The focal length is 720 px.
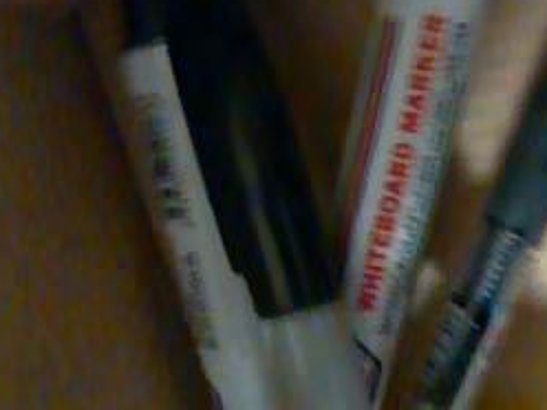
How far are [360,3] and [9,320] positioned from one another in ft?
0.23

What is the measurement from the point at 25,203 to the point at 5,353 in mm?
22

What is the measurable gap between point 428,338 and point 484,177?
0.03 m

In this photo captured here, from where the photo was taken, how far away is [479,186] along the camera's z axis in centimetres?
12.0

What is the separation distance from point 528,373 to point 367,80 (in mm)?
64

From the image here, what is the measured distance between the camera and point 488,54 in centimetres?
11.4

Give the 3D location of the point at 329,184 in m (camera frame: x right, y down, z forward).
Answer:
(0.010, -0.004, 0.127)

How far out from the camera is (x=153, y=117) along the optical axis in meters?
0.12

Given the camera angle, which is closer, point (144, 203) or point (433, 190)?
point (433, 190)

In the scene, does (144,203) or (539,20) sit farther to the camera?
(144,203)

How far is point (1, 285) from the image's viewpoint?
0.343 feet

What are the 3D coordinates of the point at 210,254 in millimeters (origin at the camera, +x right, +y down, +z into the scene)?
(-10, 8, 124)

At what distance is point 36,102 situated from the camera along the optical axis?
4.66 inches

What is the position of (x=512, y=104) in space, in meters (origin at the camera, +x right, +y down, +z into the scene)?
(0.040, -0.017, 0.115)

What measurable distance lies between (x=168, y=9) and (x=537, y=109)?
0.193ft

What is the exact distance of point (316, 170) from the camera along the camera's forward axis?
0.421ft

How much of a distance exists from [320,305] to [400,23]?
0.04 m

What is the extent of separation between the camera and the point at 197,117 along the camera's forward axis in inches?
4.44

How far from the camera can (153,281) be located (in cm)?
13.6

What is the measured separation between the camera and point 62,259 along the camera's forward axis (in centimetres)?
11.6
